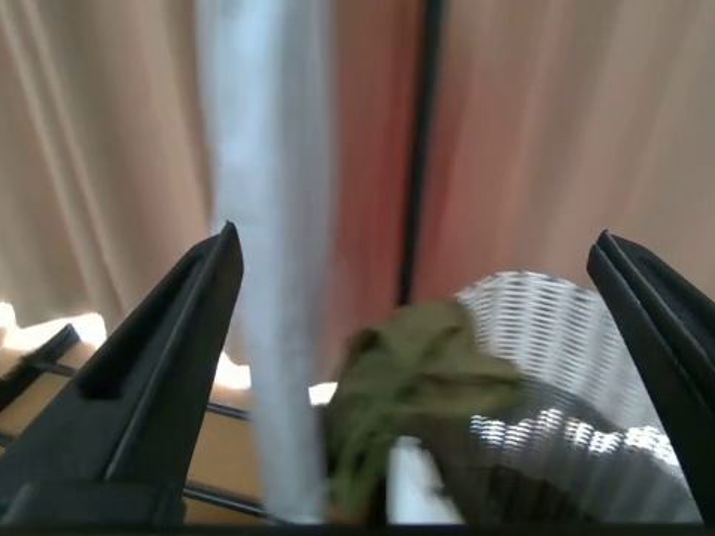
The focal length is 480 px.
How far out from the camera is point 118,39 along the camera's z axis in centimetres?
65.6

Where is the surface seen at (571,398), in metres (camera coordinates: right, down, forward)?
(0.268, 0.163, 0.586)

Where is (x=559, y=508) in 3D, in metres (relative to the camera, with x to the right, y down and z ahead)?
(0.262, 0.311, 0.604)

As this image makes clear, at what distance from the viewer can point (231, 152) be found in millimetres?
312

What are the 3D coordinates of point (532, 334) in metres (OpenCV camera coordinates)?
(0.221, 0.083, 0.594)

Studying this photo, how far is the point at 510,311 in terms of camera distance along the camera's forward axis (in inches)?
23.34

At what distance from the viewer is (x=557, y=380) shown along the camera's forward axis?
0.59m

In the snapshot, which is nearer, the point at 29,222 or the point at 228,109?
the point at 228,109

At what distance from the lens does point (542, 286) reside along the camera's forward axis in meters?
0.58

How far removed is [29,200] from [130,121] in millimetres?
261

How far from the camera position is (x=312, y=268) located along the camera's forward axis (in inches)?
14.21

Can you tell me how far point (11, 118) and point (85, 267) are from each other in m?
0.28

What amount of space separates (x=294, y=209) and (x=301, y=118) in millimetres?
60

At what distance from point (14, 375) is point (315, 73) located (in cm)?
94.2

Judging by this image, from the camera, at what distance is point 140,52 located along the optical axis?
67.3 centimetres

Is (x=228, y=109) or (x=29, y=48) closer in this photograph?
(x=228, y=109)

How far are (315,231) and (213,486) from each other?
23.90 inches

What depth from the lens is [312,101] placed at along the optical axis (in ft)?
0.97

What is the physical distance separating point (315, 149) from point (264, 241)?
7.2 cm

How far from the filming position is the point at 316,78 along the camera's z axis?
29.1cm
